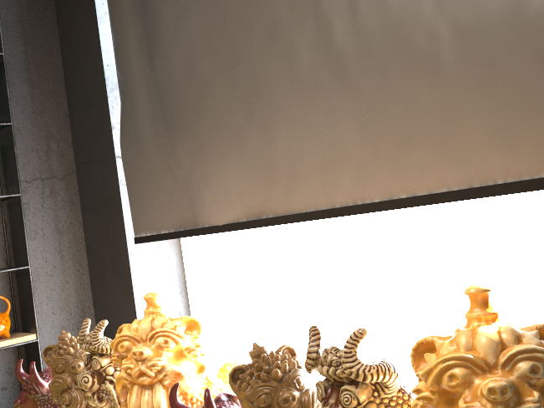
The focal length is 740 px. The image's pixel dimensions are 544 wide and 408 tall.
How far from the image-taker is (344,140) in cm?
224

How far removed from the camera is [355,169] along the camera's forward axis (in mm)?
2221

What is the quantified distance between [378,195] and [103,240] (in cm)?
181

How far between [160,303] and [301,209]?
1271 millimetres

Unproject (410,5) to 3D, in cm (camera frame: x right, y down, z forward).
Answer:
(38, -54, 199)

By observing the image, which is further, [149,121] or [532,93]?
[149,121]

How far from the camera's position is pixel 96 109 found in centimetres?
350

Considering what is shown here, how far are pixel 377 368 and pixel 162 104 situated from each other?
190 cm

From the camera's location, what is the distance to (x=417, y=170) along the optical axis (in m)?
2.04

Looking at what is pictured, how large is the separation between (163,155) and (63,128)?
2.94 ft

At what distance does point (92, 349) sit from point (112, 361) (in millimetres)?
240

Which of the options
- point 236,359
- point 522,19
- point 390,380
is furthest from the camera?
point 236,359

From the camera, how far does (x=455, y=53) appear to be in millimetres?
1884

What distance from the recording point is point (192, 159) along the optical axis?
285 centimetres

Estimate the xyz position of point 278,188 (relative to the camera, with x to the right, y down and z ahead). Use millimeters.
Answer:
(23, -53, 2515)

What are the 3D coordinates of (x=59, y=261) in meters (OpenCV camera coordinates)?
(-1.03, 0.28, 3.64)

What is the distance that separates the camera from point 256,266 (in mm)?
4371

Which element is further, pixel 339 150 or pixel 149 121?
pixel 149 121

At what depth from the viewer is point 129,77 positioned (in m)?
3.23

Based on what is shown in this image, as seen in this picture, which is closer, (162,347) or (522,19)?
(522,19)

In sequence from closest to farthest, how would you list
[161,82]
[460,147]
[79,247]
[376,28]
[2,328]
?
[460,147]
[376,28]
[161,82]
[2,328]
[79,247]

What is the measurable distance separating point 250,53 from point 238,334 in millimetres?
2116

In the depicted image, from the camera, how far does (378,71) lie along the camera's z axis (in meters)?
2.10
